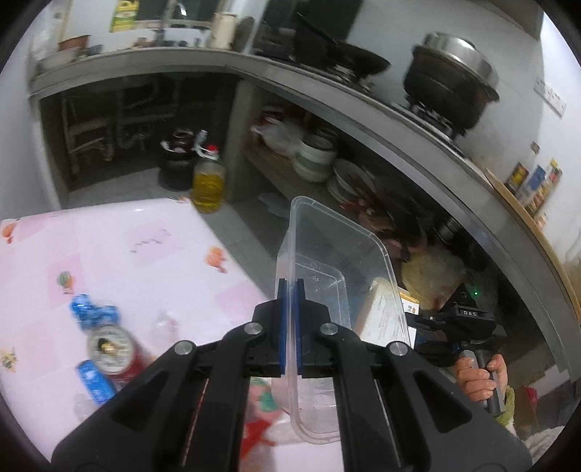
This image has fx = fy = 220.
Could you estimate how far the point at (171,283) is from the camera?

approximately 316 mm

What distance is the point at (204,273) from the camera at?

approximately 351 mm

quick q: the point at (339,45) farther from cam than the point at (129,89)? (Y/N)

N

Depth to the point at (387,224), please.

approximately 631 mm

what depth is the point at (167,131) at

approximately 1135 mm

